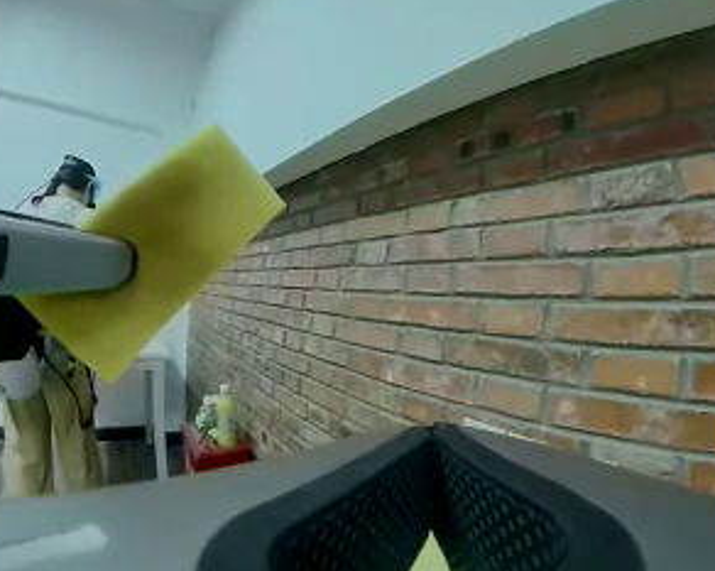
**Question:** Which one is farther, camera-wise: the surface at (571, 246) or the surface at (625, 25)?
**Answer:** The surface at (571, 246) is deeper.

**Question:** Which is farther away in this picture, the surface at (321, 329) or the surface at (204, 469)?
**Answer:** The surface at (204, 469) is further away.

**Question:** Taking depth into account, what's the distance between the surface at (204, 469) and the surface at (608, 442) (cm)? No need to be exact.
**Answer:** Roughly 129 cm in a straight line.

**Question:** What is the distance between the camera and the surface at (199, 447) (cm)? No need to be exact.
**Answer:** About 130 cm.

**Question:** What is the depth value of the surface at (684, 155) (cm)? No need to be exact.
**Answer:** It's 31 cm away.

